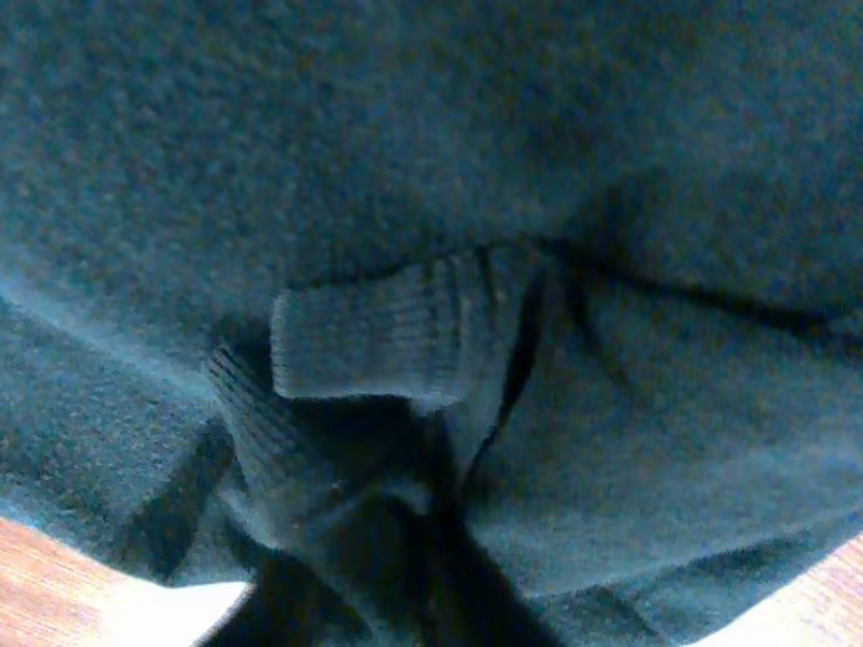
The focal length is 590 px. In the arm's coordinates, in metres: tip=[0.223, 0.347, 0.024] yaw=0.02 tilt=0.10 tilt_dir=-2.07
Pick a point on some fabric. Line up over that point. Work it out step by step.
Fabric: pixel (121, 178)
Going straight down, the gripper lands at: (385, 409)
Offset right in the picture ≈ -0.046 m
Offset up in the picture ≈ 0.049 m
Picture right, in the arm's axes = (cos(yaw), sin(yaw)) = (cos(0.02), sin(0.02)) = (1.000, 0.020)
Picture up, in the arm's axes = (-sin(yaw), cos(yaw)) = (-0.020, 1.000)
Move = offset right × picture right + offset up × picture up = -0.046 × (1.000, 0.020) + 0.049 × (-0.020, 1.000) = (-0.047, 0.048) m
New position = tip + move = (0.223, 0.347) + (-0.047, 0.048) = (0.176, 0.395) m
Distance to move = √((-0.047)² + 0.048²) = 0.067 m
Already lined up (within 0.02 m)? 0.067 ≥ 0.02, so no
